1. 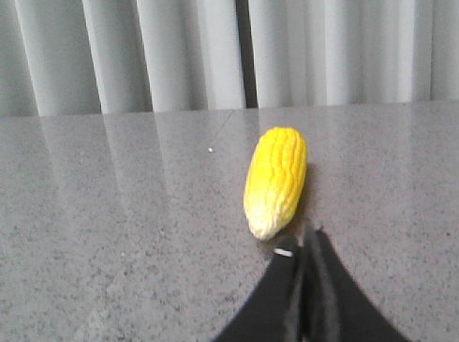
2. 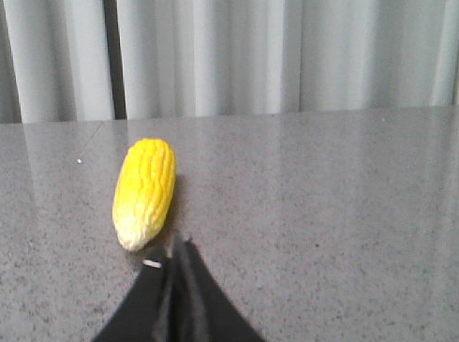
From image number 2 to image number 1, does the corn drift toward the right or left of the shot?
right
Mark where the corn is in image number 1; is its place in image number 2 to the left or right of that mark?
left
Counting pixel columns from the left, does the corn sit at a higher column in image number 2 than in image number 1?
no
